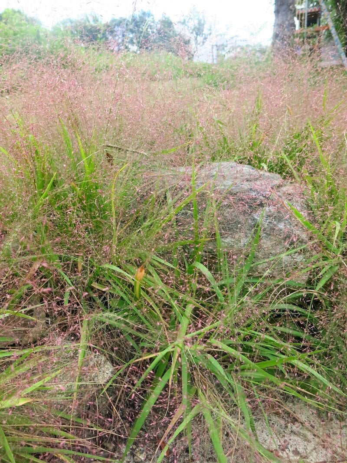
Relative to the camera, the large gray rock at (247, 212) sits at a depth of 148.7 centimetres.
